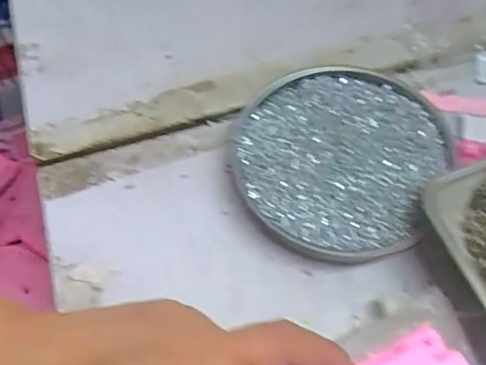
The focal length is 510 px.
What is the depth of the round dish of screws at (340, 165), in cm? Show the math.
Edge pixels: (226, 163), (454, 163)
True size ~ 14.5 cm
Apparent size = 454 - 226 = 228 px
Depth = focal length * true size / apparent size = 510 * 14.5 / 228 = 32.4 cm
